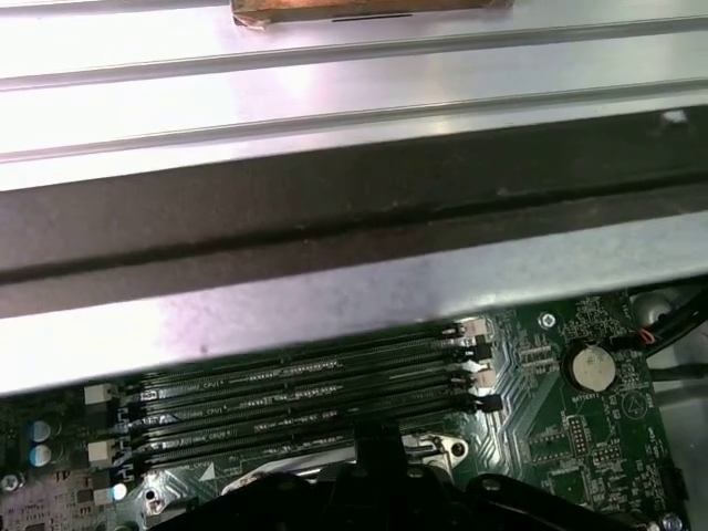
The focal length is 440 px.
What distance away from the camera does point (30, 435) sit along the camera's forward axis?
6.51 inches

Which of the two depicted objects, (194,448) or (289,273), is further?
(194,448)

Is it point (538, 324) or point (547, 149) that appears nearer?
point (547, 149)

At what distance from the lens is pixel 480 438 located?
0.615 feet

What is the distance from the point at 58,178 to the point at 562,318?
0.247 meters

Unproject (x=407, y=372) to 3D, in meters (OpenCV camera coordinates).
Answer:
(0.024, 0.044, 0.187)

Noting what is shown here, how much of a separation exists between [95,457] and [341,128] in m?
0.178

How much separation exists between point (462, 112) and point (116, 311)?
22.6cm

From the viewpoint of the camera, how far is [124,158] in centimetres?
21.4

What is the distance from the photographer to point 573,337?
7.84 inches

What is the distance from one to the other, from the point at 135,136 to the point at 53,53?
0.061m

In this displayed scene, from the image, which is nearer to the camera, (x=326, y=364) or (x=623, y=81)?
(x=326, y=364)

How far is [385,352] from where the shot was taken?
18.8cm

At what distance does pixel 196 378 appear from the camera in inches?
7.08

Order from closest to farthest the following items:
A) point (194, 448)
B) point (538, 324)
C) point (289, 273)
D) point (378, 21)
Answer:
point (289, 273)
point (194, 448)
point (538, 324)
point (378, 21)

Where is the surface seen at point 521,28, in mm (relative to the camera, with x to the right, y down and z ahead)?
(95, -136, 244)

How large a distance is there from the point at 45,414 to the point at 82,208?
17.7 cm

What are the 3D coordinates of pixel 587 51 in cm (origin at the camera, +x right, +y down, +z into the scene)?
(13.3, -12.3, 24.4)

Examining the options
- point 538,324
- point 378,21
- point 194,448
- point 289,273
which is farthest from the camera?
point 378,21

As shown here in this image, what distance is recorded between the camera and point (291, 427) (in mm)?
180

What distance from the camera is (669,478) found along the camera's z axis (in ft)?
0.628

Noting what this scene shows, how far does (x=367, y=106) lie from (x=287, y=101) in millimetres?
42

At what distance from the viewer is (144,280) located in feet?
0.133
